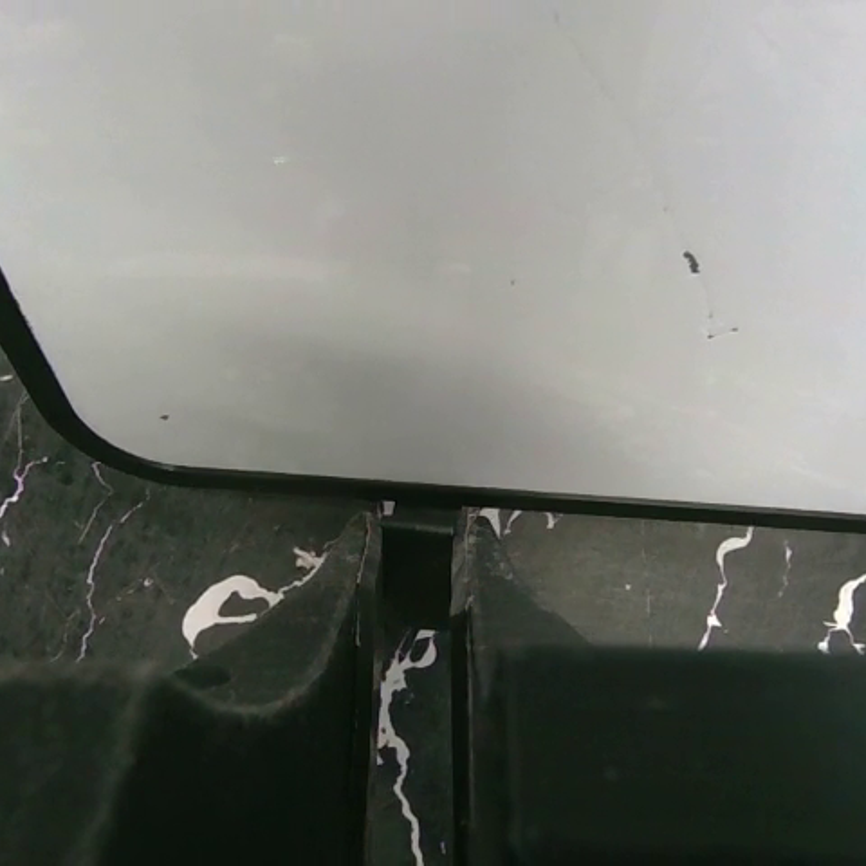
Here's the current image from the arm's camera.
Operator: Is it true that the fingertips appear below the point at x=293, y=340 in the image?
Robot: yes
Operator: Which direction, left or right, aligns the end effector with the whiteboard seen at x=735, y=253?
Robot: right
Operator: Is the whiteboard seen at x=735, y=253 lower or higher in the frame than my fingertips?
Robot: higher
